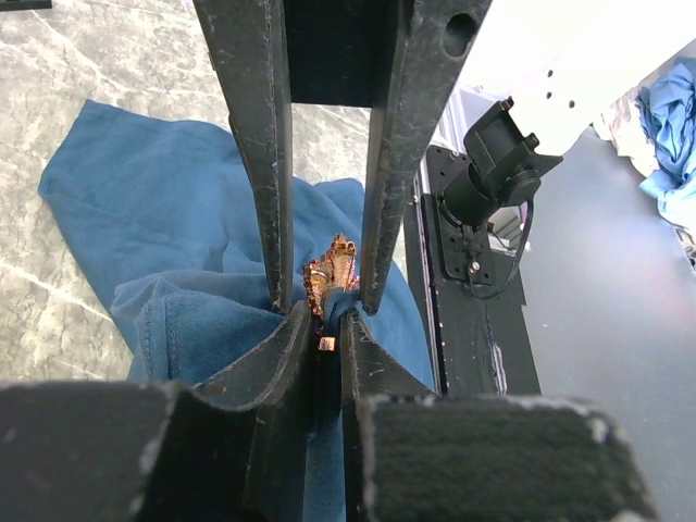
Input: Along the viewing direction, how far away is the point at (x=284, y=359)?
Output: Roughly 9.4 cm.
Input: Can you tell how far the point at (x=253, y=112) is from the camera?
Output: Roughly 10.1 cm.
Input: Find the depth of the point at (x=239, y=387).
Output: Roughly 7.7 cm.
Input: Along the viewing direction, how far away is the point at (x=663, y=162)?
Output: Roughly 71.9 cm.
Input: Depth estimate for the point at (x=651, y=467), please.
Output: Roughly 45.7 cm.
